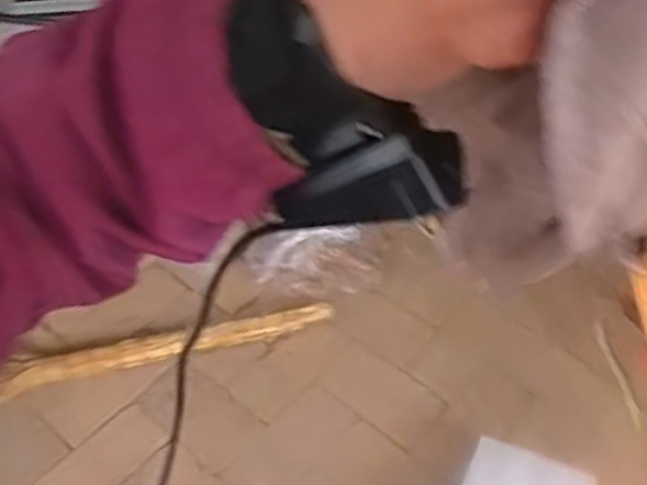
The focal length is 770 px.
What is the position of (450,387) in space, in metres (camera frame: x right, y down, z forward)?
(0.262, 0.288, 1.551)

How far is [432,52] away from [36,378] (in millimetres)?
1516

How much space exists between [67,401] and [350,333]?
21.32 inches

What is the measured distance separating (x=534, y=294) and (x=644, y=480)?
1.413 feet

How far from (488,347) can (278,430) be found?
44.0 cm

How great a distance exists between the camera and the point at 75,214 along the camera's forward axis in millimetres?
296

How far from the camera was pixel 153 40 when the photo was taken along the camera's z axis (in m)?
0.257

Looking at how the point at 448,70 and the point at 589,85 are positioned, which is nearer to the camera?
the point at 589,85

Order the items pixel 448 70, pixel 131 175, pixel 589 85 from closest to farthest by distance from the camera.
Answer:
pixel 589 85 < pixel 448 70 < pixel 131 175

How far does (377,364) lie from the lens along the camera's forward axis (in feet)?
5.224

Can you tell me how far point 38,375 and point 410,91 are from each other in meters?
1.492

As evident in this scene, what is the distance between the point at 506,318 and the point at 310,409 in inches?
17.08

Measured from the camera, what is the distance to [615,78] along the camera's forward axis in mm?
200

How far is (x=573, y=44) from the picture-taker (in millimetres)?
197

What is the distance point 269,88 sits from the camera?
24.4cm

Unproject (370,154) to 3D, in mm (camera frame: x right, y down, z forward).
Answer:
(17, -31, 263)

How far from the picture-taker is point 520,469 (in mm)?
1209

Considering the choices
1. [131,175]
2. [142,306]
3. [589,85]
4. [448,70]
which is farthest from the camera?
[142,306]

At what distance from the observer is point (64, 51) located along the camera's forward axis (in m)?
0.276

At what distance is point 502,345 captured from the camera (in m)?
1.569

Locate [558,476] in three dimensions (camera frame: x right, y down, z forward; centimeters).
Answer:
(36.9, 36.4, 118.9)

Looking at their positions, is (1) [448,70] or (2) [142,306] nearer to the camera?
(1) [448,70]
